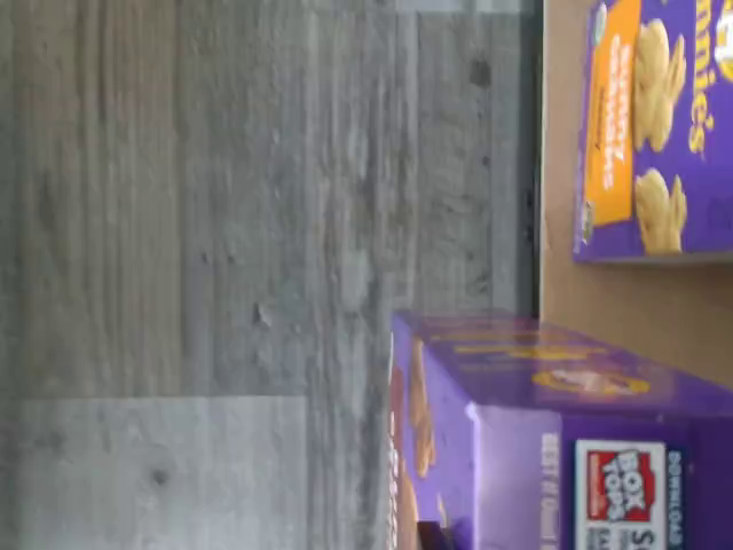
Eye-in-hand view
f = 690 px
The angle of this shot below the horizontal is 89 degrees.
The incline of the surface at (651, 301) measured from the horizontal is 2 degrees.
